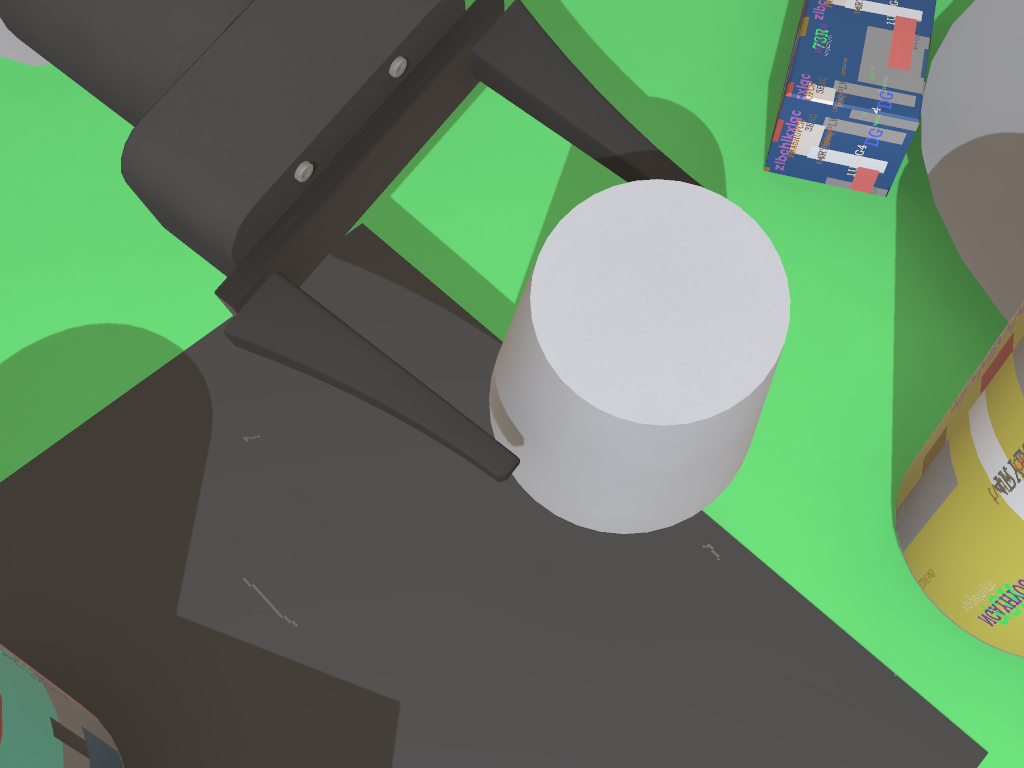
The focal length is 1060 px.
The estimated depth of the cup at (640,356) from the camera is 209 millimetres.
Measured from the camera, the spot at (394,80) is 256 millimetres away.
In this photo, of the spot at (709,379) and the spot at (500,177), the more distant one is the spot at (500,177).
